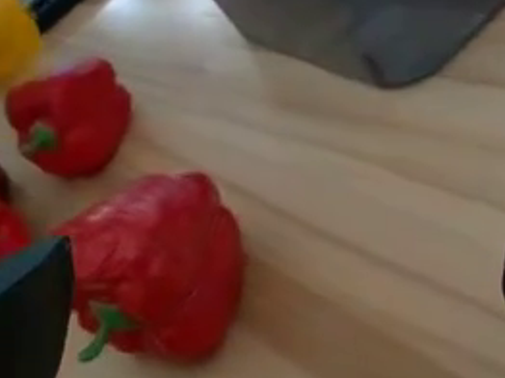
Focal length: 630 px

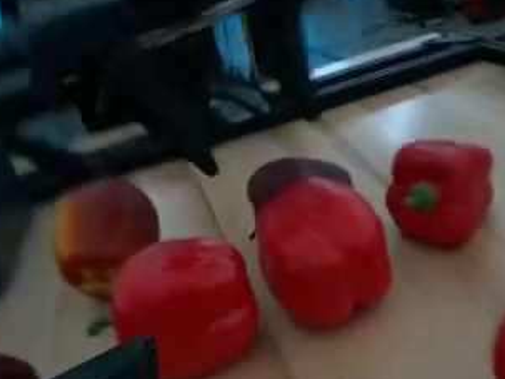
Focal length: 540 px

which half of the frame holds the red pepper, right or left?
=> Right
